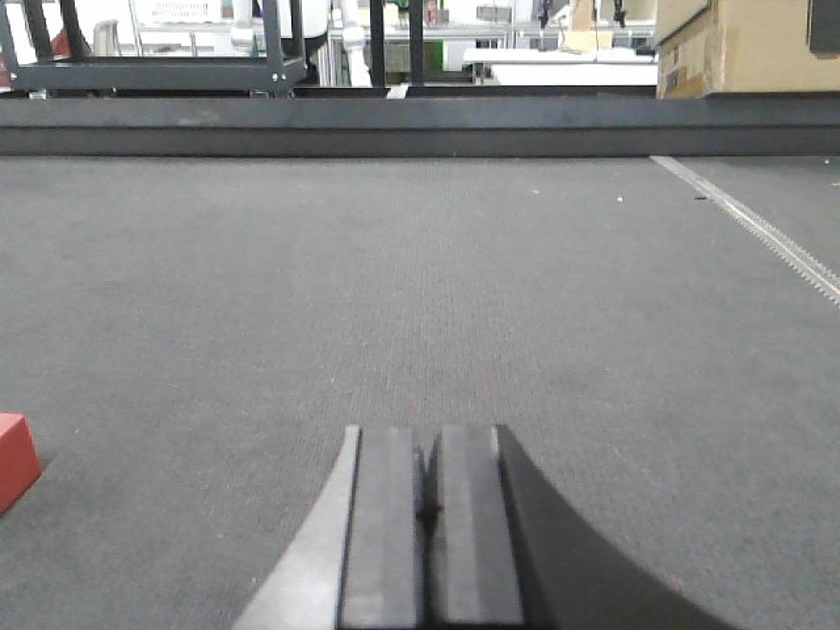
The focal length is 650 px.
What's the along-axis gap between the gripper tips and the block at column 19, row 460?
0.161 metres along the approach axis.
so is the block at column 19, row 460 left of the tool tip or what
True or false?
true
